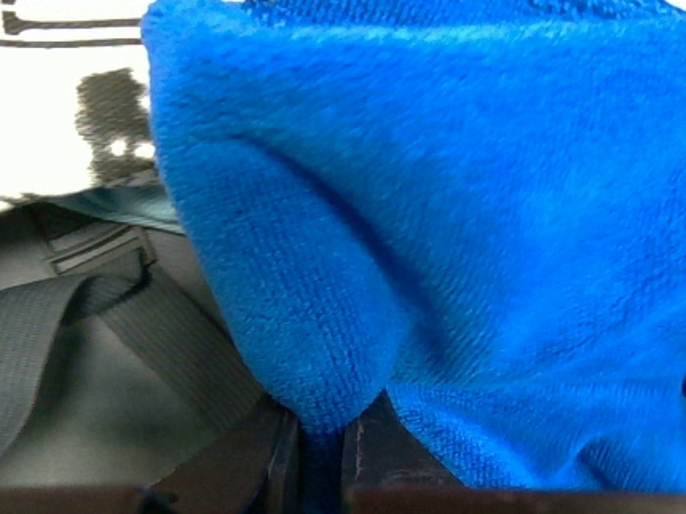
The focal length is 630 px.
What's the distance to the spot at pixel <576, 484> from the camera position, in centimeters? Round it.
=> It's roughly 14 cm from the lens.
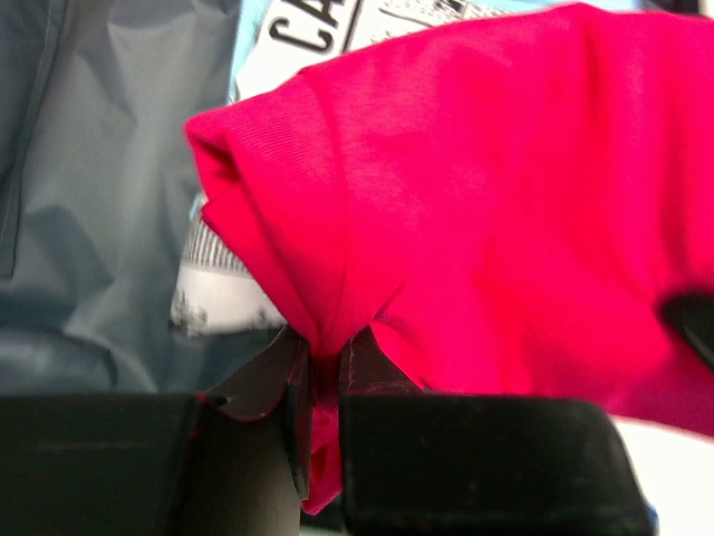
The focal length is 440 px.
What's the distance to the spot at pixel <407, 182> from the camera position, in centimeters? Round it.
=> It's roughly 13 cm from the lens.
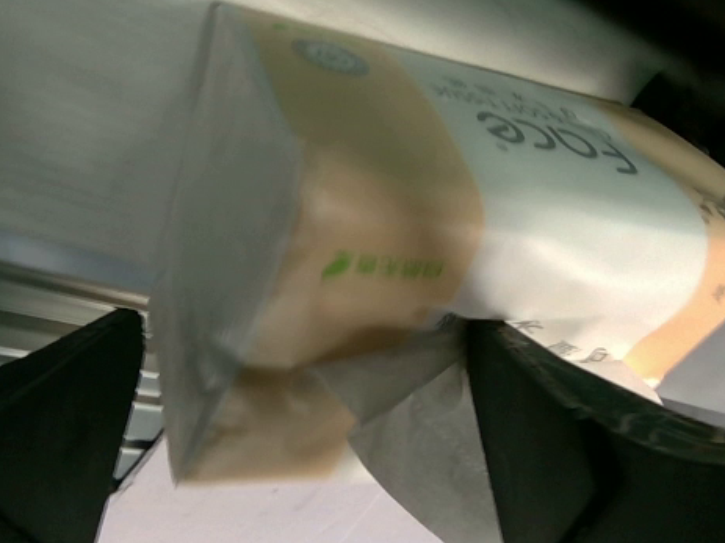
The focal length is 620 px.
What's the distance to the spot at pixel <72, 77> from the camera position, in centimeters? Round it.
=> It's roughly 14 cm from the lens.
